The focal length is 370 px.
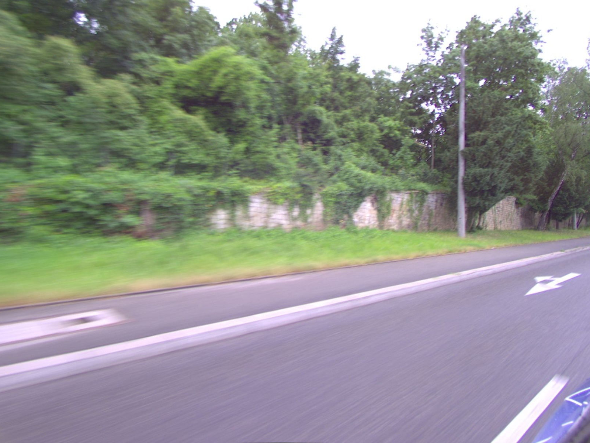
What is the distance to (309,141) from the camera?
18.2 m

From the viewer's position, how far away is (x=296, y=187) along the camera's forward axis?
15801 mm

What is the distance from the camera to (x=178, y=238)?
1137 centimetres

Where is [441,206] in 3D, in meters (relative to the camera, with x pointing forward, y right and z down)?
(24.99, 9.83, -0.97)

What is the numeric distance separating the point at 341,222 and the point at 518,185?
46.9 feet

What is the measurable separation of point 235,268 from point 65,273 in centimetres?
335

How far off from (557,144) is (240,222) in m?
43.2

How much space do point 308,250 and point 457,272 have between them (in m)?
4.30

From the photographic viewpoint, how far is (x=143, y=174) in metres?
12.0

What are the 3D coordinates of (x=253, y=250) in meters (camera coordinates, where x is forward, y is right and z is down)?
(11.11, -1.25, 0.83)

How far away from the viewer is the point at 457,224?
2671 centimetres

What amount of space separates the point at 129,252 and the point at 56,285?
2.95 metres

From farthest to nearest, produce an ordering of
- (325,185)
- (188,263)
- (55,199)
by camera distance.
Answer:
1. (325,185)
2. (55,199)
3. (188,263)

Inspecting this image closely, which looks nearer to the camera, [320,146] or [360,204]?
[360,204]

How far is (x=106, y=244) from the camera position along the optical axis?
9149 mm

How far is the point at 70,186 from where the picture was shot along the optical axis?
9739 mm

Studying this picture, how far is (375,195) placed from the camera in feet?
65.1

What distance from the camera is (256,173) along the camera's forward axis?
1721cm

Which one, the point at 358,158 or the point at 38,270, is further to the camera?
the point at 358,158

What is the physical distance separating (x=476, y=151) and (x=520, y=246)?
249 inches

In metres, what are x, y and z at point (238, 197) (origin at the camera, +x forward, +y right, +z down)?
(13.80, -2.13, -0.86)

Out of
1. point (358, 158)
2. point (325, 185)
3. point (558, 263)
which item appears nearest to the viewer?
point (558, 263)

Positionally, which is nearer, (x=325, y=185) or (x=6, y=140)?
(x=6, y=140)
